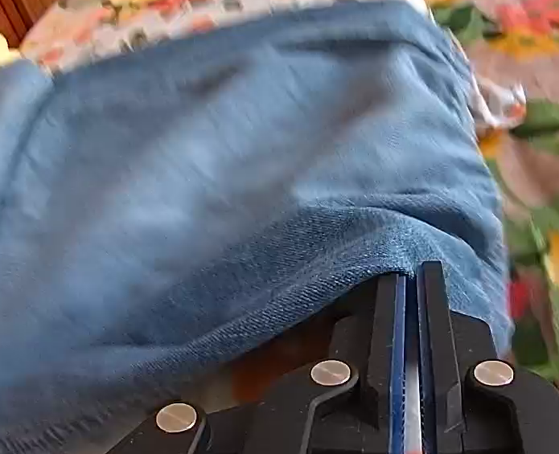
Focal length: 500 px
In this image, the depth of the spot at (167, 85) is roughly 264 mm.
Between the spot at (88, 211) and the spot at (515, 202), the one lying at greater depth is the spot at (515, 202).
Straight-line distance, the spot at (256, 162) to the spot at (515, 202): 345 mm.
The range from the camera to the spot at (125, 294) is 179 mm.
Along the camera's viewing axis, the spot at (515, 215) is 443 mm out.
